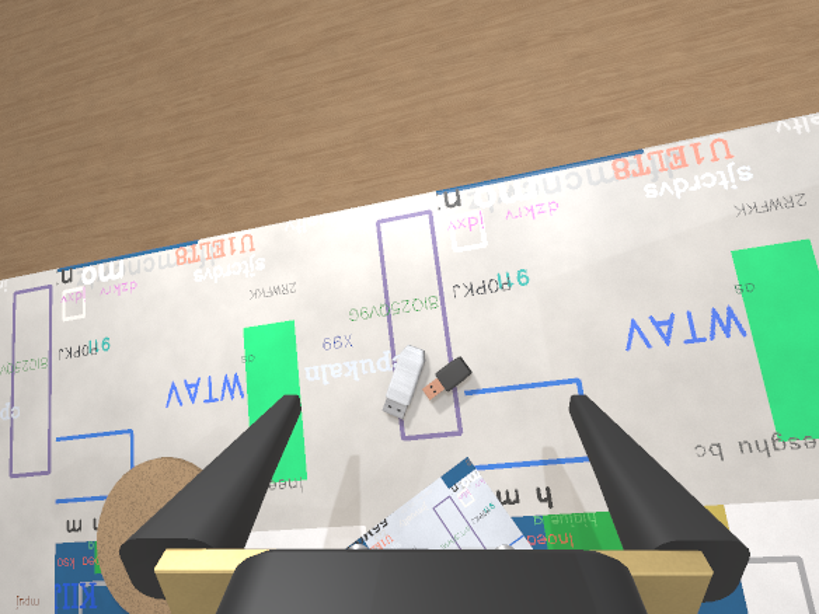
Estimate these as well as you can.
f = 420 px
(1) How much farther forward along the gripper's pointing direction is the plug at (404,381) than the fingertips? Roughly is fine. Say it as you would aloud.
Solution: three inches
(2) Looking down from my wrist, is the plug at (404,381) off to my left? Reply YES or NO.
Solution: YES
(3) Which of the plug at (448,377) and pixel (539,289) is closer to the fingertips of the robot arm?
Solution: the plug at (448,377)
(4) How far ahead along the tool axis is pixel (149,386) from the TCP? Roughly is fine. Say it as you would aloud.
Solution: five inches
